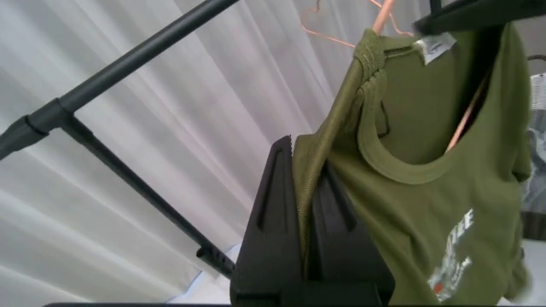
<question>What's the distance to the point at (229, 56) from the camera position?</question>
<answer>102.6 centimeters</answer>
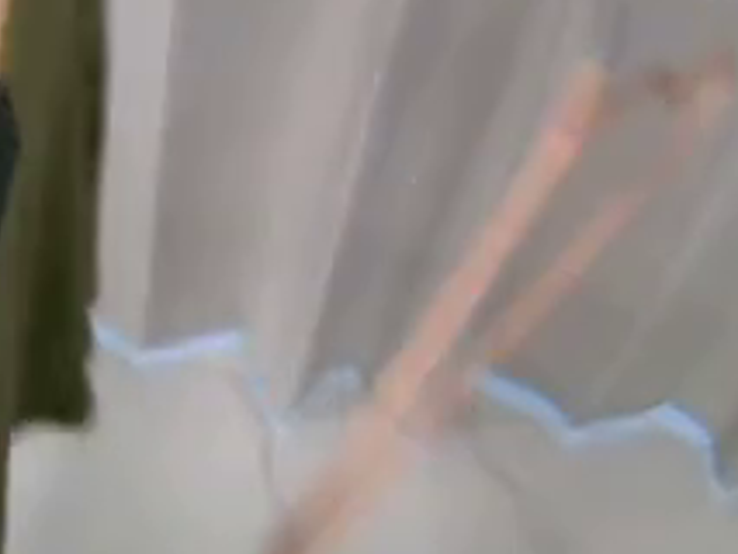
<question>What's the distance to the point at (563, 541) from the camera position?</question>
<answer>135.2 centimeters</answer>
